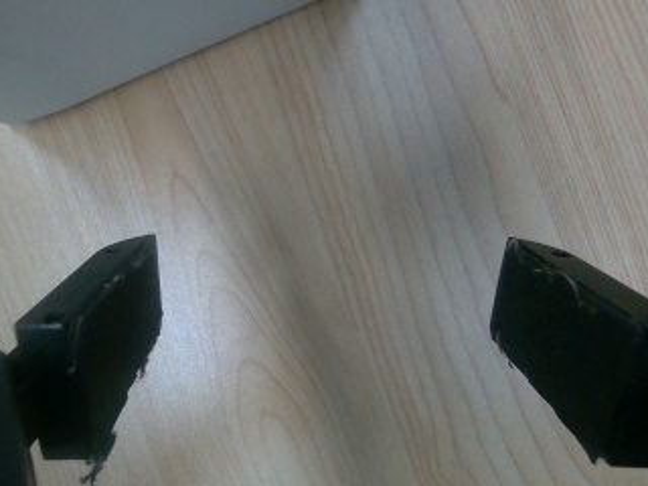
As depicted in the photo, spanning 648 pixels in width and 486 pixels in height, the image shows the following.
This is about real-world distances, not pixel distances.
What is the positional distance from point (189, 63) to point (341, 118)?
61 mm

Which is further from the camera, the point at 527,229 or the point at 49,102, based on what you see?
the point at 527,229

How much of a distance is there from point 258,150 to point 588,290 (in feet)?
0.394

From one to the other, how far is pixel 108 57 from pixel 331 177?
0.282ft

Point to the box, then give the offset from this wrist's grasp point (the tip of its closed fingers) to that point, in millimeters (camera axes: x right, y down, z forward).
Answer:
(57, 51), offset (-72, -60, 3)

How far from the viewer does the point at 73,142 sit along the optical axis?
0.518ft

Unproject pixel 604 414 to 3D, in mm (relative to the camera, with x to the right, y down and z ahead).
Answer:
(44, 27, 74)

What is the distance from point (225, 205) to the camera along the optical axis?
6.49 inches

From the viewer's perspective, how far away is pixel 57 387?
0.203 feet

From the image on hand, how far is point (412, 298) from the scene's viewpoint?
0.173 meters

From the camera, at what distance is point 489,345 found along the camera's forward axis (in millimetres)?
177

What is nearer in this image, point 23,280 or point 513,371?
point 23,280

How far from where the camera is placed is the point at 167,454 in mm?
164

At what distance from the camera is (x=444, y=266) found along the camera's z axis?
175mm

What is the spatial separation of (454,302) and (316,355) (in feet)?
0.187

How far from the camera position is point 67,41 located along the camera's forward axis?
0.113 meters

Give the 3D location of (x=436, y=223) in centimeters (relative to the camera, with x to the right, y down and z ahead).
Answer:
(4.3, -0.7, 17.4)
